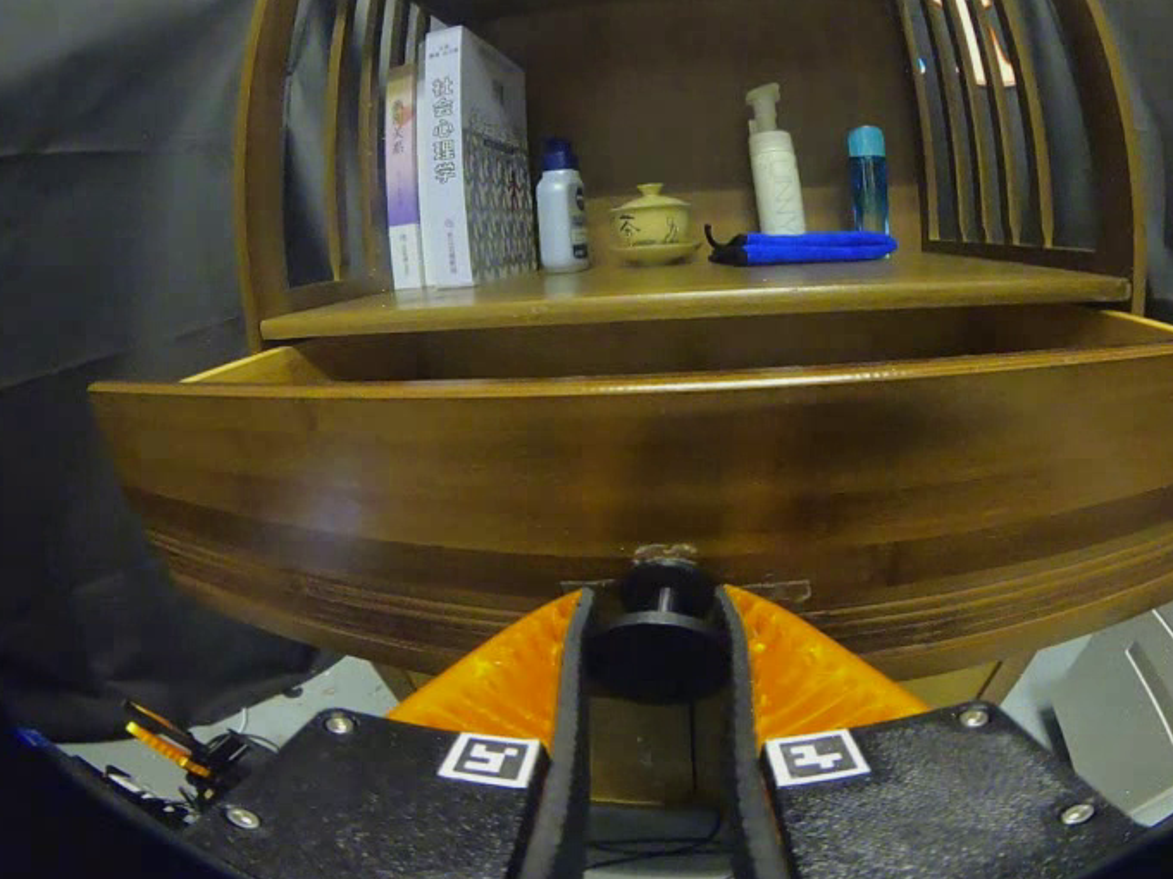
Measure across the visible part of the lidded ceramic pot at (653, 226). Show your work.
Actual size ~ 7.8 cm
Edges: (612, 224), (696, 224)
Size in the image = 696 - 612 = 84 px
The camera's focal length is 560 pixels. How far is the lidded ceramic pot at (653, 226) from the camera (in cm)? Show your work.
Depth = focal length * actual size / size in the image = 560 * 7.8 / 84 = 52.0 cm
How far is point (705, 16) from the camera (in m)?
0.548
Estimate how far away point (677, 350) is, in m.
0.345
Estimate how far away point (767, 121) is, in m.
0.521
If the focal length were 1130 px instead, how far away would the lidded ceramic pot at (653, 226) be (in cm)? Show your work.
Depth = focal length * actual size / size in the image = 1130 * 7.8 / 84 = 104.9 cm
